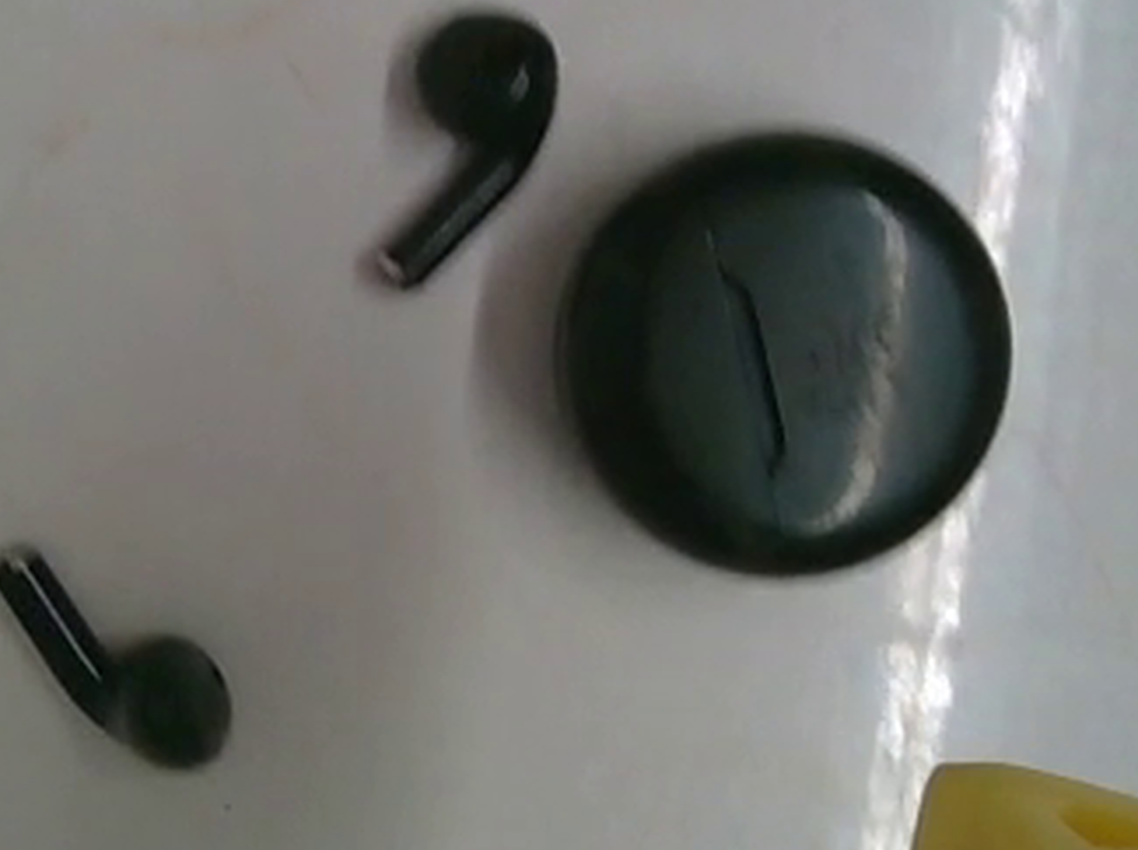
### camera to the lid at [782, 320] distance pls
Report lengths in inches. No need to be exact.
Around 6 inches

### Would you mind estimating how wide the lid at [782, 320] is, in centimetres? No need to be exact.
Around 5 centimetres

